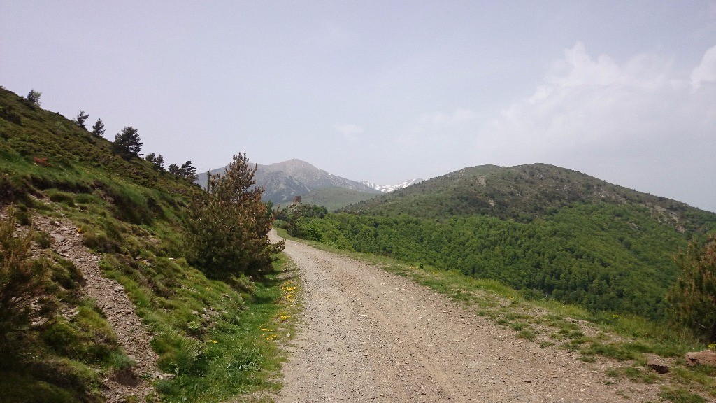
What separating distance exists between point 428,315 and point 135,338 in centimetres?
1078

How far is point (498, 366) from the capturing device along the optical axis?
950 centimetres

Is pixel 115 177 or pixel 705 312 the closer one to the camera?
pixel 705 312

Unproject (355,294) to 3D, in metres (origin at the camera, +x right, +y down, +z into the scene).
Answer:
(-0.14, 5.20, 18.39)

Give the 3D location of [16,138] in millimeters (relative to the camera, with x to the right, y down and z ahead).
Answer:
(-24655, -4568, 23844)

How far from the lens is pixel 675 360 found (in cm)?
866

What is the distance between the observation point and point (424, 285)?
19.6 m

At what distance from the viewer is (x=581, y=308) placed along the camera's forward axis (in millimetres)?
14703

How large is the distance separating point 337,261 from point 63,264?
22.5m

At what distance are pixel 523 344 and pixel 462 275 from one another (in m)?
13.4

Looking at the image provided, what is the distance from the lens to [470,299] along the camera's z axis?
16125 mm

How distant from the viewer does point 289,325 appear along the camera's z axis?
539 inches

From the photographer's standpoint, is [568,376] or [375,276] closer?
[568,376]

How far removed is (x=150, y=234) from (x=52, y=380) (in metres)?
16.2

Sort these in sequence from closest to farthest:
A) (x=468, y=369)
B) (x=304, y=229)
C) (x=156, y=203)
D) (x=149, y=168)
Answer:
1. (x=468, y=369)
2. (x=156, y=203)
3. (x=149, y=168)
4. (x=304, y=229)

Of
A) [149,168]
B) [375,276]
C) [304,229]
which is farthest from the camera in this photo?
[304,229]

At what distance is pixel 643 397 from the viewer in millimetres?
7312

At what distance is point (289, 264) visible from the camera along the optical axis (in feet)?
98.9

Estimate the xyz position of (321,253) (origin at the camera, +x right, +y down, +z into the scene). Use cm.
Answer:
(-401, 580, 3675)

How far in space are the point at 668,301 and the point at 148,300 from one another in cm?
2014

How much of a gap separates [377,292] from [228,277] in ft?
28.3

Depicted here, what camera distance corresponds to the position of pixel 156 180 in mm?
38938

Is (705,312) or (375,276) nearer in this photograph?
(705,312)
